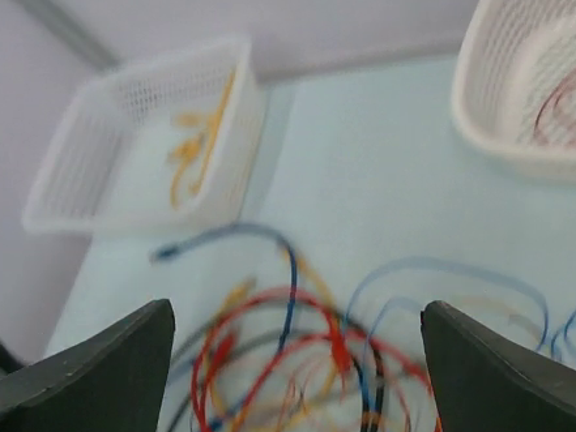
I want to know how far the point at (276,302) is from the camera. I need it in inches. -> 21.7 inches
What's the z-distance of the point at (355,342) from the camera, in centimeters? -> 48.3 centimeters
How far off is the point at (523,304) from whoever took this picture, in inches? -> 16.6 inches
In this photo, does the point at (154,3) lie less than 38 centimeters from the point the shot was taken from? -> Nope
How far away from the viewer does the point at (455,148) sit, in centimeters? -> 53.2 centimeters
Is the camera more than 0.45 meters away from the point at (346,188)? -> Yep
